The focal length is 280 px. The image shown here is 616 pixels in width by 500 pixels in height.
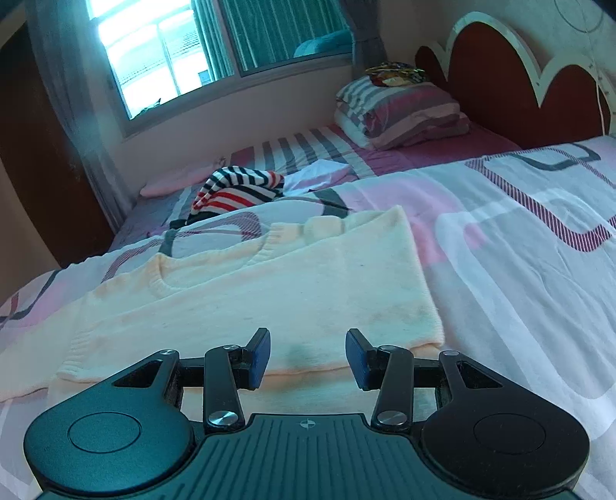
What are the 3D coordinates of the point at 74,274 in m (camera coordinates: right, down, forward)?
(-0.406, 0.018, 0.392)

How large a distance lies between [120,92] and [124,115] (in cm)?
18.2

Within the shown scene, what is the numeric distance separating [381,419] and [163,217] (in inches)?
52.58

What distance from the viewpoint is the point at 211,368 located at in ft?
0.26

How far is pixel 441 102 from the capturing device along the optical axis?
100.1cm

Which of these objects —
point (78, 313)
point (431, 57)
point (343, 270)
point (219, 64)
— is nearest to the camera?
point (343, 270)

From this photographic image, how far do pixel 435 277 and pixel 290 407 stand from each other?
0.488ft

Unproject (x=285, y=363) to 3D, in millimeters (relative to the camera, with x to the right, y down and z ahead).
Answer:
(-12, 67, 187)

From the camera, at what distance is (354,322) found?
20.1 cm

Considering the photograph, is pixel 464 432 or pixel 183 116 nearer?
pixel 464 432

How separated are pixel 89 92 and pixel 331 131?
162.3 centimetres

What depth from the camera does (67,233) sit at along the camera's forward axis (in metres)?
1.72

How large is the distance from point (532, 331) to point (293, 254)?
22.1 cm

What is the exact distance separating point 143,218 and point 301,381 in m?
1.38

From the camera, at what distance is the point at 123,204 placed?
1.63 metres

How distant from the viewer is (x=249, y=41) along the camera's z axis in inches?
56.90

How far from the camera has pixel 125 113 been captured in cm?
146.8

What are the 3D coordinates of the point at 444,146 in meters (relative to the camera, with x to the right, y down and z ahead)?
(0.595, -0.498, 1.043)

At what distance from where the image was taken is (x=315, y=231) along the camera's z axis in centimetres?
29.7

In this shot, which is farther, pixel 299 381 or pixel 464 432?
pixel 299 381

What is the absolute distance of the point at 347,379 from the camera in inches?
6.63

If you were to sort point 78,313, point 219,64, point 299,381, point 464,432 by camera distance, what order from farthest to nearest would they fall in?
point 219,64
point 78,313
point 299,381
point 464,432

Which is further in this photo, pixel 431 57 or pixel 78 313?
pixel 431 57
